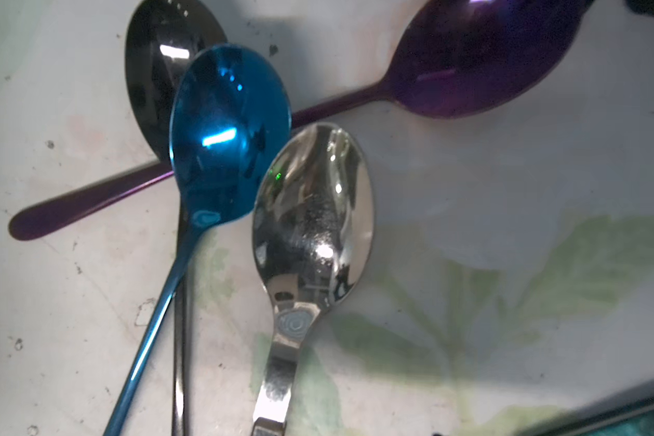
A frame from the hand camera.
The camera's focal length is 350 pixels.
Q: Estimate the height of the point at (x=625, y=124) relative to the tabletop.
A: 0 millimeters
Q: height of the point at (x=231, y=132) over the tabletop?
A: 27 millimeters
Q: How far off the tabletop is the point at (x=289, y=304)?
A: 19 millimeters
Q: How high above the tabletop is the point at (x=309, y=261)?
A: 24 millimeters
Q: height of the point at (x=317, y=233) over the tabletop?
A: 25 millimeters
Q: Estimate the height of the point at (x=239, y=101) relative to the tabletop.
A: 29 millimeters
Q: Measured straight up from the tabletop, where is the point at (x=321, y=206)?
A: 26 millimeters
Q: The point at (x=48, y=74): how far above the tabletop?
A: 0 millimeters
